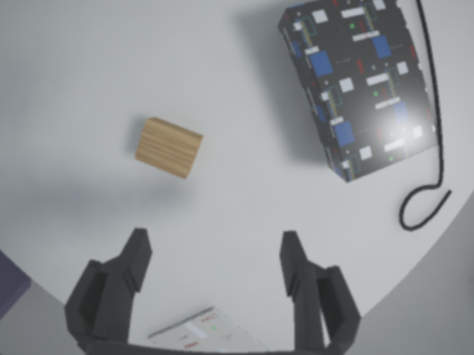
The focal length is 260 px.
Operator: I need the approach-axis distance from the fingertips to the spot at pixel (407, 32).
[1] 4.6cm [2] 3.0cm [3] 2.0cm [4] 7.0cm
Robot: 4
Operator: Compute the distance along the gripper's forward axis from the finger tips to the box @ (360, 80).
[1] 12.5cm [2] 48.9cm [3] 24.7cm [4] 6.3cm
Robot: 4
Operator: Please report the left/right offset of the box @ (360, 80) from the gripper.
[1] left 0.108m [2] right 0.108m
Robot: 2
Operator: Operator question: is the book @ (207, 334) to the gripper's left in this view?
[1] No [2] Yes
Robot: 2
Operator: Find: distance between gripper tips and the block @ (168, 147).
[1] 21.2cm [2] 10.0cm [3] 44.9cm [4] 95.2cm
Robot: 2
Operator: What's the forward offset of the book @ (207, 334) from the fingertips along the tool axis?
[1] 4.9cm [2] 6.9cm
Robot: 1
